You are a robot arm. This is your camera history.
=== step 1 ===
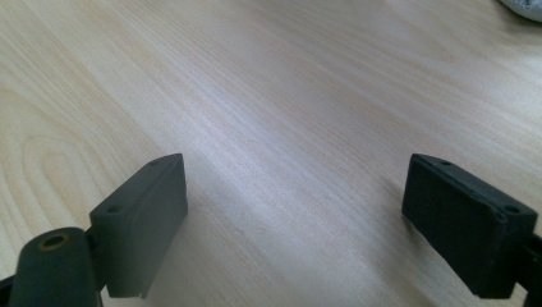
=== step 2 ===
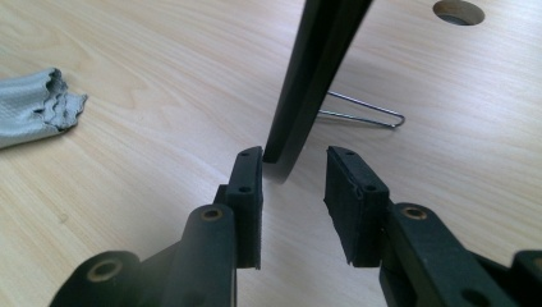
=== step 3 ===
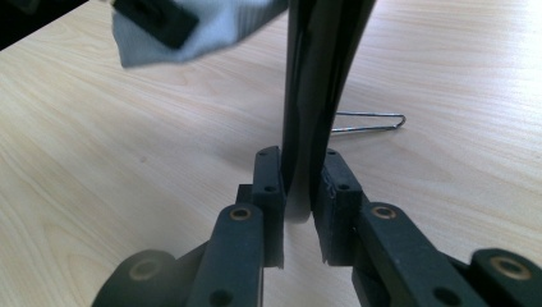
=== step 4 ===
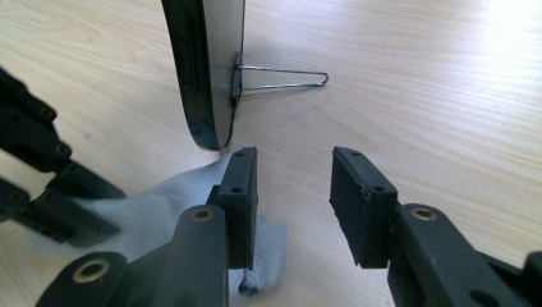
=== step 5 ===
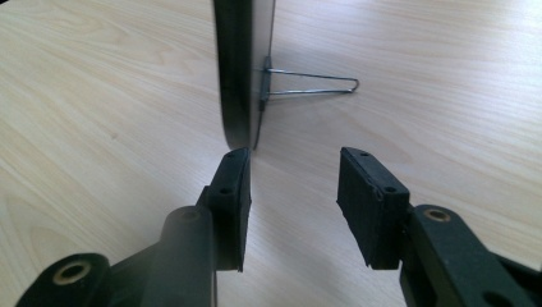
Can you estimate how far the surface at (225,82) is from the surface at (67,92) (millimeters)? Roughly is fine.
Roughly 249 mm
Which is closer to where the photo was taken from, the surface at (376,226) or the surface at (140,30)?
The surface at (376,226)
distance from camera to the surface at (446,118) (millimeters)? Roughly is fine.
Roughly 195 mm
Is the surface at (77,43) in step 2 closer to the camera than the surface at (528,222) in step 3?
Nope
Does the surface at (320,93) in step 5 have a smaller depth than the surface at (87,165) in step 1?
Nope
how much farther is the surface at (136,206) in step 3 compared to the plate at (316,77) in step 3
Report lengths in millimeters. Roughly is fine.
Roughly 138 mm
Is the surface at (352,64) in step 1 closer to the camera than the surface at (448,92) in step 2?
Yep
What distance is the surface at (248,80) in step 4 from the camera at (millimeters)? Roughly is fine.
Roughly 241 mm
